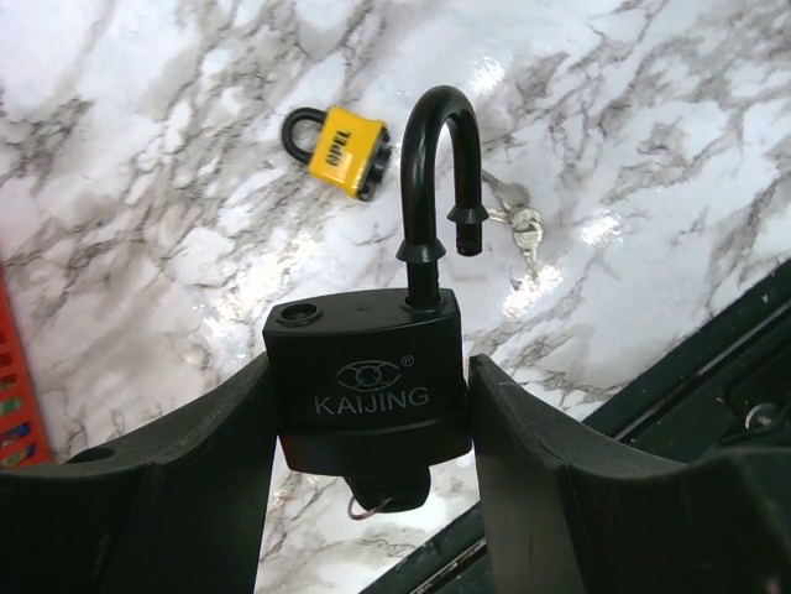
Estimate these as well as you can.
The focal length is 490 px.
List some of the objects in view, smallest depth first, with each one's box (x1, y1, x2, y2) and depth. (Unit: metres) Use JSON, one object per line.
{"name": "yellow padlock", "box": [281, 106, 391, 202], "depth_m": 0.289}
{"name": "red plastic basket", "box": [0, 276, 51, 469], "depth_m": 0.306}
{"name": "silver key", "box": [482, 171, 544, 280], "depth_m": 0.325}

